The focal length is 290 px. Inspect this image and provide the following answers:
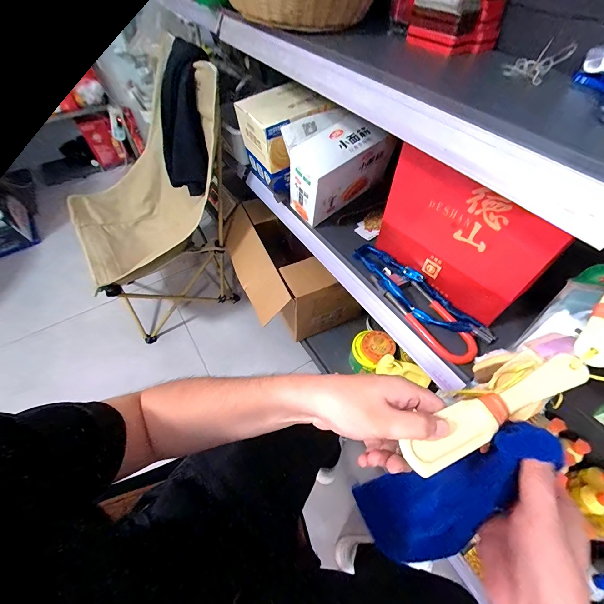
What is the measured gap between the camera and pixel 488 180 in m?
0.321

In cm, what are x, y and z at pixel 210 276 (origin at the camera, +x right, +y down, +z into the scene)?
(-43.7, -12.3, 138.3)

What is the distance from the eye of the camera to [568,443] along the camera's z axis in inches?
27.07

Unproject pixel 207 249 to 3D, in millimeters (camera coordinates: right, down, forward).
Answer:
(-363, -204, 1113)

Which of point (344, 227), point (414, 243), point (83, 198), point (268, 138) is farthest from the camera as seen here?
point (83, 198)

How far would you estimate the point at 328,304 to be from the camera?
966mm

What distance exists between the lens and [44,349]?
1225 mm

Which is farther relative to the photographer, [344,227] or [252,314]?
[252,314]

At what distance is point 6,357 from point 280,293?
1173 mm

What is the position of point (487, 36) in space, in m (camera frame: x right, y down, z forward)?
(0.316, -0.451, 0.493)

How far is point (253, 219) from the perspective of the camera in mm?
1098

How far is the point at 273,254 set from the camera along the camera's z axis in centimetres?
122.4

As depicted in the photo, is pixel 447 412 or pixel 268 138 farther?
pixel 268 138

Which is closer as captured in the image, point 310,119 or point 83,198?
point 310,119

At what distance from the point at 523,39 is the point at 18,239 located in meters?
2.076

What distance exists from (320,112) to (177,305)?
0.922 metres

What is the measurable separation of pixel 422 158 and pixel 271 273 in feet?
2.789

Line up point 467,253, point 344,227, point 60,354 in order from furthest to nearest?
point 60,354
point 344,227
point 467,253

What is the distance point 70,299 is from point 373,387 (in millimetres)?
1463

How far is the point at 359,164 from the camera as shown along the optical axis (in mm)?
685

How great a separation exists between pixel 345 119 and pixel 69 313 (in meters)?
1.347

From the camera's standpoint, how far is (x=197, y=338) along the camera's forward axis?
4.290 feet

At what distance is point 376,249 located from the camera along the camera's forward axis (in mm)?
716
